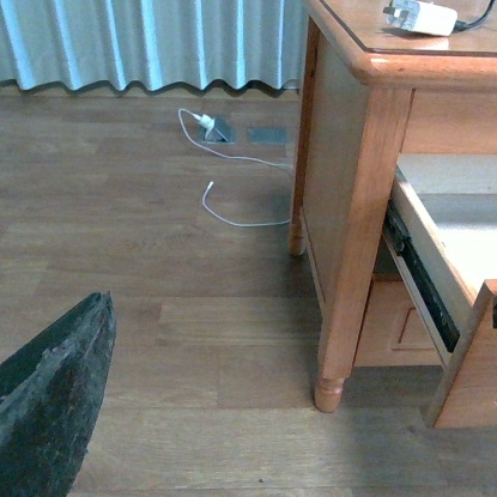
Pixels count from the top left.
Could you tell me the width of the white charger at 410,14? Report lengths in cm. Around 2.3 centimetres, I'd say.
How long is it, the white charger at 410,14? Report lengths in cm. I'd say 6.2 centimetres.
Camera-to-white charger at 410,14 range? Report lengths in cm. Its depth is about 39.4 centimetres.
